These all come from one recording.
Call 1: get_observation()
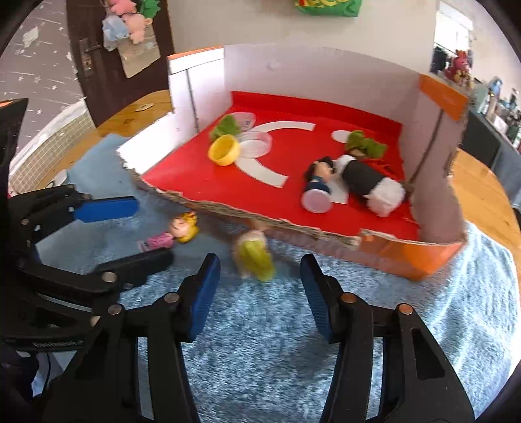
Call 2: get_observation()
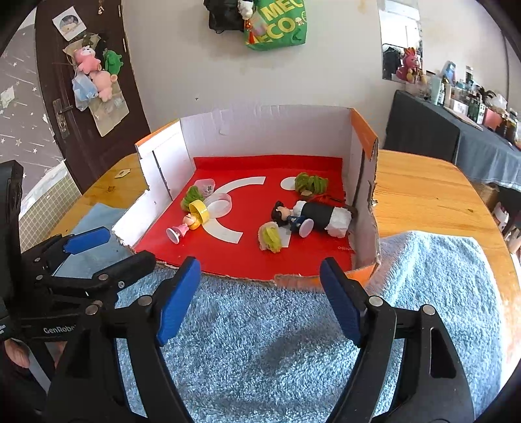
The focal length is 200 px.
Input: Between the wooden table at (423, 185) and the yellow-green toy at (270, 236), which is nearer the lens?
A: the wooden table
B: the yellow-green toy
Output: B
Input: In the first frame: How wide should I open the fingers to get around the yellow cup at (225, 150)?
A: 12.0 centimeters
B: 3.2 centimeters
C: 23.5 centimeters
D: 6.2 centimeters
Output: B
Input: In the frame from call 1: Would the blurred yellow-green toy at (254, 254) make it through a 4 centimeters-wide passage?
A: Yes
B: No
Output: A
